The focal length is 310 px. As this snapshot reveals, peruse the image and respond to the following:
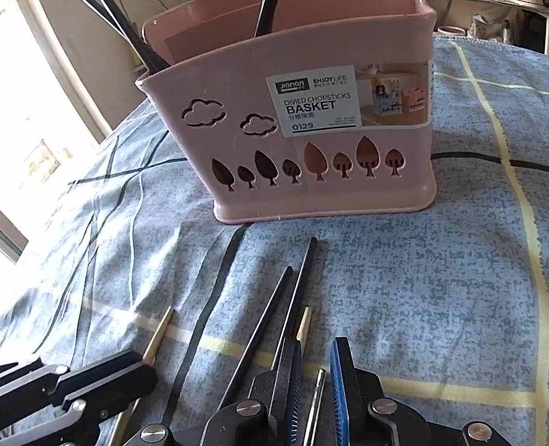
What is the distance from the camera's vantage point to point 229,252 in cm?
18.2

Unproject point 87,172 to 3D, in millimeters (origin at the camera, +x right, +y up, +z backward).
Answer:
(-271, 83, -386)

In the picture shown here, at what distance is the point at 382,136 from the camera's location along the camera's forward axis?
0.458 feet

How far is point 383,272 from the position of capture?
140 mm

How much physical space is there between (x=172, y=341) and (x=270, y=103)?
0.433 ft

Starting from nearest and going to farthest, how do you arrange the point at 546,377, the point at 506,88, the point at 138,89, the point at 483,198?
the point at 546,377 < the point at 483,198 < the point at 506,88 < the point at 138,89

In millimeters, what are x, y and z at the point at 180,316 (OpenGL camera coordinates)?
(-54, -51, -163)

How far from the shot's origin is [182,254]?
194 millimetres

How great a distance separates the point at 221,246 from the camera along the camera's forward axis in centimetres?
18.7

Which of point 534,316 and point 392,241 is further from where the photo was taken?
point 392,241

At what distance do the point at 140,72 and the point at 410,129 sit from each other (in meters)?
1.567

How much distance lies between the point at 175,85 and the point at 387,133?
0.344ft

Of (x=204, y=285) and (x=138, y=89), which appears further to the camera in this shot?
(x=138, y=89)

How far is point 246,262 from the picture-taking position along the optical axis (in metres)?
0.172

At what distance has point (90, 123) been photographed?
1.219 meters

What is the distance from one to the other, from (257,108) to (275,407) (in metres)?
0.125

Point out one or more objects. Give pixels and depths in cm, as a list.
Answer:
- metal chopstick (314, 415): 10.6 cm

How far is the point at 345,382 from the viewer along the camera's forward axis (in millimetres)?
82
